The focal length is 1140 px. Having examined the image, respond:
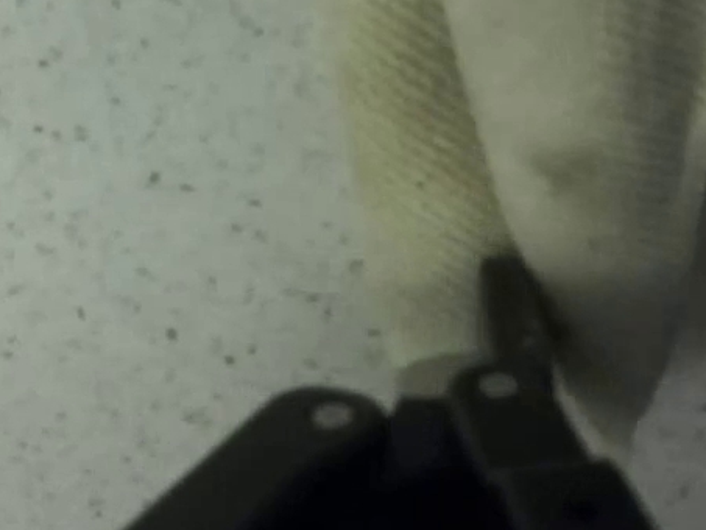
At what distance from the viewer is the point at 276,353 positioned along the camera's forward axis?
0.197 m

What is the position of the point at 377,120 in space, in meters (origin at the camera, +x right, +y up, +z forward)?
(0.004, 0.021, 0.162)

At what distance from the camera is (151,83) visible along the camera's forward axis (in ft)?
0.559

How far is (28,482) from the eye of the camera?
0.212 metres

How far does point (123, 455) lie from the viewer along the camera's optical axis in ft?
0.685

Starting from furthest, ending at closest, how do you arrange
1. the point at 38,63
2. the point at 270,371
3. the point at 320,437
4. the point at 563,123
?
the point at 270,371, the point at 38,63, the point at 563,123, the point at 320,437

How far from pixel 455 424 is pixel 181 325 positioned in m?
0.081

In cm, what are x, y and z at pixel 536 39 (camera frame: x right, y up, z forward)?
(2.3, 2.8, 13.9)

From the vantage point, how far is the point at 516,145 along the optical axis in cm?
14.8

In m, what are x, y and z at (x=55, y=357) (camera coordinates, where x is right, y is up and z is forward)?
(-0.050, -0.015, 0.197)

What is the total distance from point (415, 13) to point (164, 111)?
0.142 feet

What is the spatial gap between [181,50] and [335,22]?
0.025m

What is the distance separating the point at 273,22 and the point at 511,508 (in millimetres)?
90

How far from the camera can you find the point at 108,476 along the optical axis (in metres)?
0.211

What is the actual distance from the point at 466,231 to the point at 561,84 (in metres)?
0.032

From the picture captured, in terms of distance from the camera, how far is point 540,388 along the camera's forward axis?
0.419ft

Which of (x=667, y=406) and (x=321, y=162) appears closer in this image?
(x=321, y=162)

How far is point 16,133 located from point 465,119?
69 millimetres

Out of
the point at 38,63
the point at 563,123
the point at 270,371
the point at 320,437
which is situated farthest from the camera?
the point at 270,371

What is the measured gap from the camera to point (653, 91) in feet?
0.470

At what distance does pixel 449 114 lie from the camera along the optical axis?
158mm

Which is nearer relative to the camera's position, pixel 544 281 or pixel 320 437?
pixel 320 437
